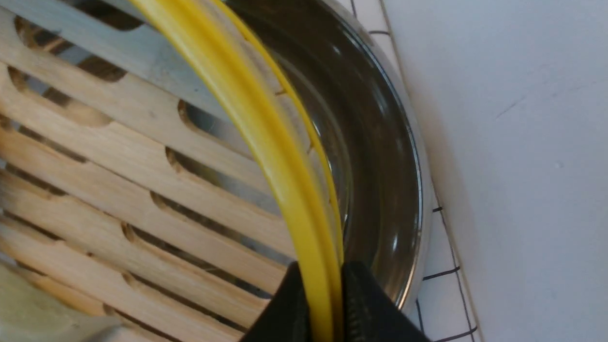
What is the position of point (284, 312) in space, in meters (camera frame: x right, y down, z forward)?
(-0.004, 0.028, 0.088)

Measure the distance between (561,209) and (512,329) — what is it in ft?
0.38

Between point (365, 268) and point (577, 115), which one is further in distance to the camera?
point (577, 115)

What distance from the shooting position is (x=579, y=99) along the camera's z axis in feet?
0.73

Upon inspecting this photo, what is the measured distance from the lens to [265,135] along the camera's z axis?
0.07 m

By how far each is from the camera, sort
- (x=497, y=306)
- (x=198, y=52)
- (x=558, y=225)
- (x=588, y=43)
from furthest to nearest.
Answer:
1. (x=497, y=306)
2. (x=558, y=225)
3. (x=588, y=43)
4. (x=198, y=52)

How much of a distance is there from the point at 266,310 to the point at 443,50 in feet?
0.87

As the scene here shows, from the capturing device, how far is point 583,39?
214 mm

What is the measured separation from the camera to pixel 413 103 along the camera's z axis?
1.129 ft

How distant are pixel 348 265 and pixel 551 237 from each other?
0.20 meters

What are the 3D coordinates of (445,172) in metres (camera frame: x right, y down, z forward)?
(0.109, 0.002, 0.336)

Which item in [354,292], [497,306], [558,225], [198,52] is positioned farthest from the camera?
[497,306]

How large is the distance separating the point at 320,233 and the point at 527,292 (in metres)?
0.27

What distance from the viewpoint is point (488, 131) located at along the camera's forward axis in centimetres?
28.8

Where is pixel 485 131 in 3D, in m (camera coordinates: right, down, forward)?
(0.120, -0.026, 0.290)

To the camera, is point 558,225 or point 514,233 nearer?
point 558,225

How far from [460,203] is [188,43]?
0.965 ft

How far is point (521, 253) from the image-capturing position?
0.948 feet

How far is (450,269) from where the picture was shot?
0.32 meters

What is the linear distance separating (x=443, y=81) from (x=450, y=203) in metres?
0.09

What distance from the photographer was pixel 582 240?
24.1cm

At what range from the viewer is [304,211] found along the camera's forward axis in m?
0.08

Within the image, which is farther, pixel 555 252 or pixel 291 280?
pixel 555 252
